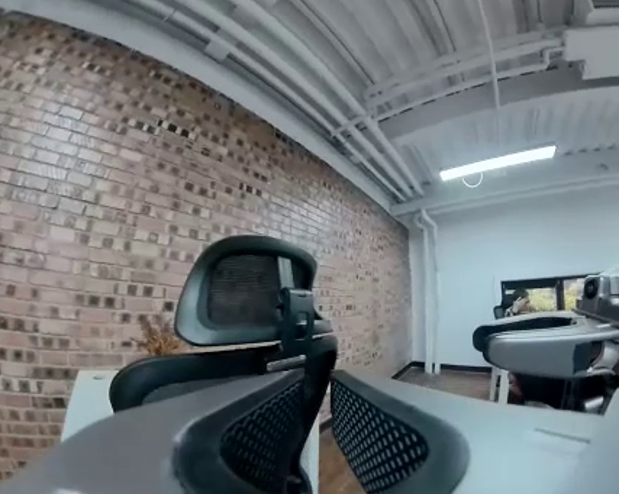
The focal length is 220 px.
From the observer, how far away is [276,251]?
0.405m

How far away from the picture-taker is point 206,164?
3.711 ft

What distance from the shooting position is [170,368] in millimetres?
231

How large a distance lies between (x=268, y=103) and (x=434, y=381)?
3444mm

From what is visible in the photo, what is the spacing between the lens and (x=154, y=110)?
0.925 meters

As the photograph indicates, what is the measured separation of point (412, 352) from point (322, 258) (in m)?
2.503

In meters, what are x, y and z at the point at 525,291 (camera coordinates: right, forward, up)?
(2.118, 1.554, -0.403)

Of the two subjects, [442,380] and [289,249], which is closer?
[289,249]

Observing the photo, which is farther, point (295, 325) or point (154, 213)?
point (154, 213)

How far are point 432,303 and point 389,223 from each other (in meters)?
1.325

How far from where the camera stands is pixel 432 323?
271.6cm

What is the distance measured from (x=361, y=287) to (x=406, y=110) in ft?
6.108

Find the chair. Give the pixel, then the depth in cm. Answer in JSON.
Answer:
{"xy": [238, 294], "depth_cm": 34.3}

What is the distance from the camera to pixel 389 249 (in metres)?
2.793

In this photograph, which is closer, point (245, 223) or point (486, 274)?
point (245, 223)

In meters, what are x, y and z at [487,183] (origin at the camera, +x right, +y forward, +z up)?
(2.188, 2.197, 0.839)

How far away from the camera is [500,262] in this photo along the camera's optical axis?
95.92 inches

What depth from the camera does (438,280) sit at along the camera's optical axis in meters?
2.855
